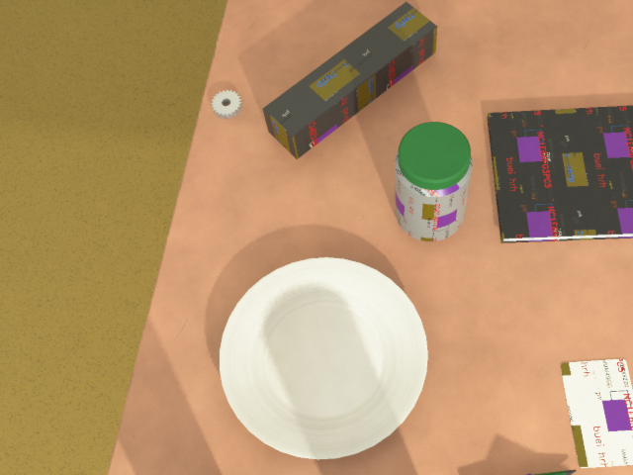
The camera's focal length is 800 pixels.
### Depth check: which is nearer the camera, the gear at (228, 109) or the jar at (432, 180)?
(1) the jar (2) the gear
1

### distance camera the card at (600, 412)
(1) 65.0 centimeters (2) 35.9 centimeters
1

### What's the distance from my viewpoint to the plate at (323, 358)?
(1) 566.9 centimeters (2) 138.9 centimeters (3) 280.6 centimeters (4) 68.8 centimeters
4

